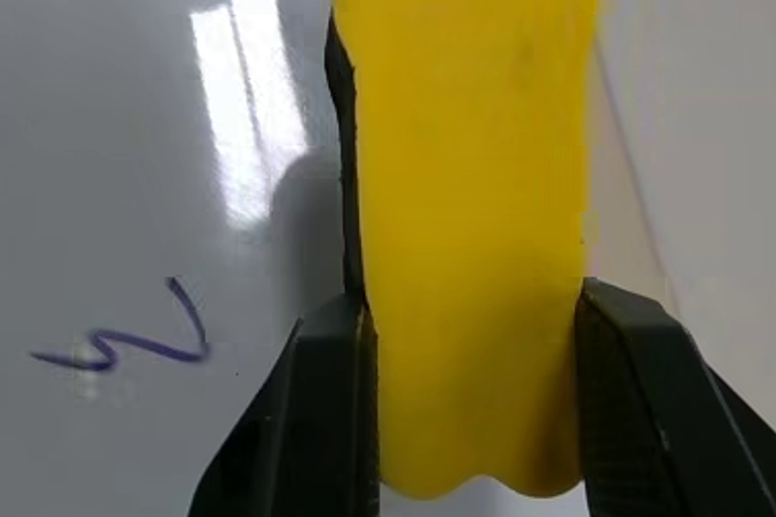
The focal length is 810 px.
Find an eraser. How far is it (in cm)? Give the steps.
Position in the image: (477, 204)
Endpoints: (360, 213), (586, 213)
Apparent size = 586 - 360 = 226 px
Physical size ≈ 2.6 cm
Depth = focal length × physical size / apparent size = 810 × 2.6 / 226 = 9.3 cm
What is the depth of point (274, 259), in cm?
14.8
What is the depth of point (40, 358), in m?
0.136
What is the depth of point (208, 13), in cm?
15.4
